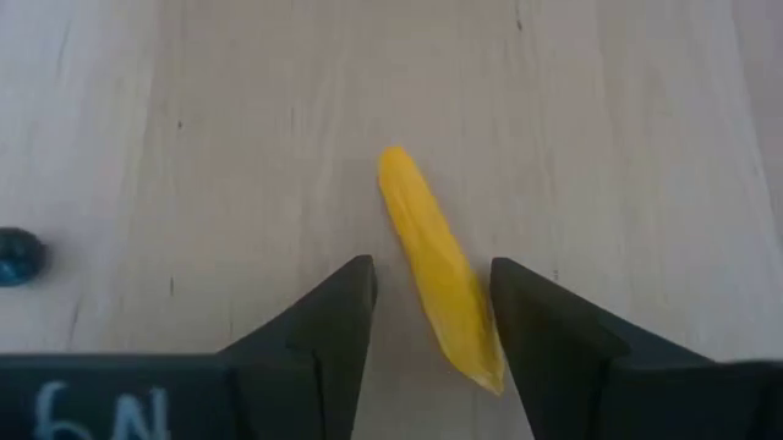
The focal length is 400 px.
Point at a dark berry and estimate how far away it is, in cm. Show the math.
Pixel: (18, 258)
Opposite edges: (23, 230), (23, 282)
Apparent span = 282 - 230 = 52 px
Real span: about 1.3 cm
Depth = focal length * real span / apparent span = 400 * 1.3 / 52 = 10.0 cm
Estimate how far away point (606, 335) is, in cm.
6.6
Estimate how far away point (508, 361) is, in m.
0.10
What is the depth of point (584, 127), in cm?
11.7
